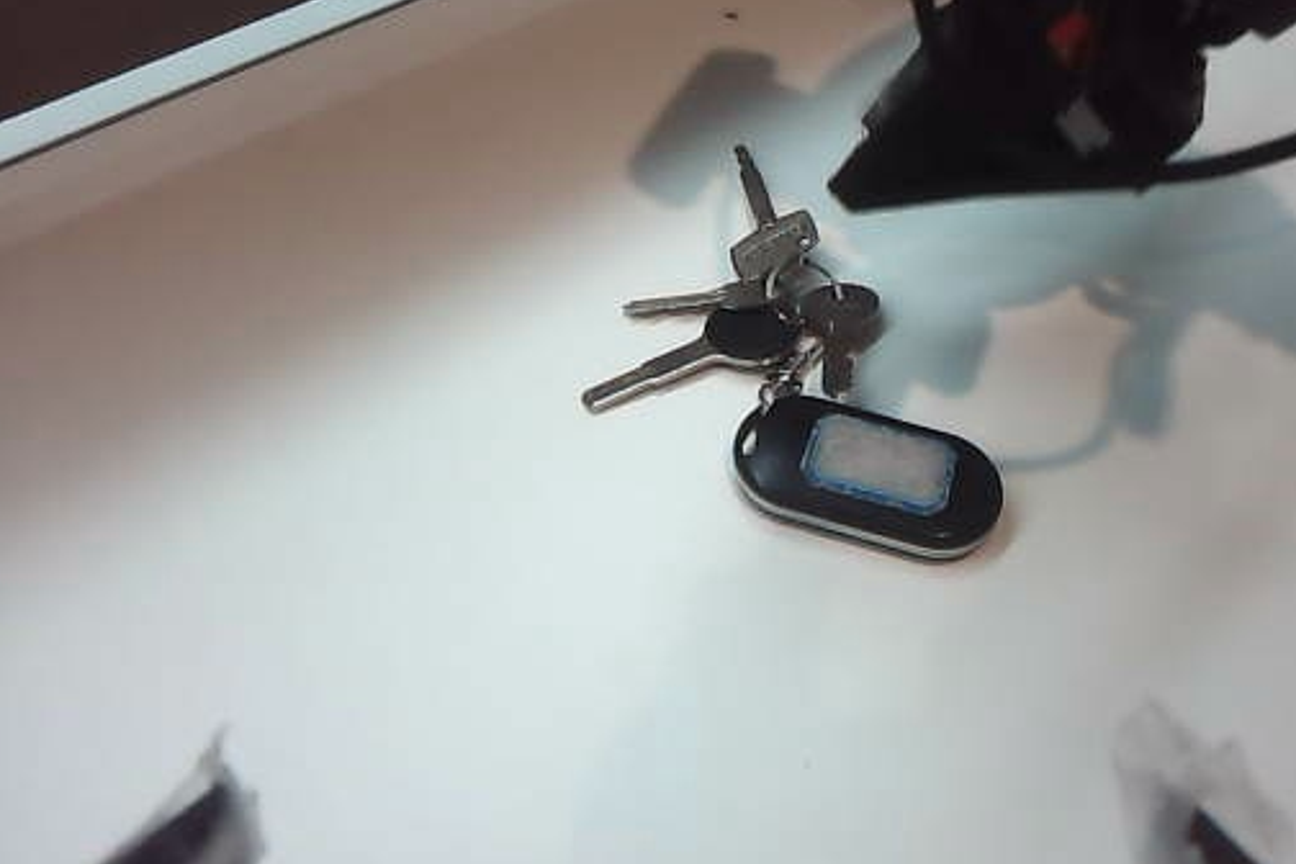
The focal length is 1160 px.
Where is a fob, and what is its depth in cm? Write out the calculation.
Position in the image: (826, 466)
Endpoints: (737, 440), (999, 514)
Span in the image = sqrt((999 - 737)**2 + (514 - 440)**2) = 272 px
True span ~ 6.8 cm
Depth = focal length * true span / span in the image = 1160 * 6.8 / 272 = 29.0 cm
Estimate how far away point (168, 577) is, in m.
0.276
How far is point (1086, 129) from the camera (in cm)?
24.4
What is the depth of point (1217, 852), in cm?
8.9
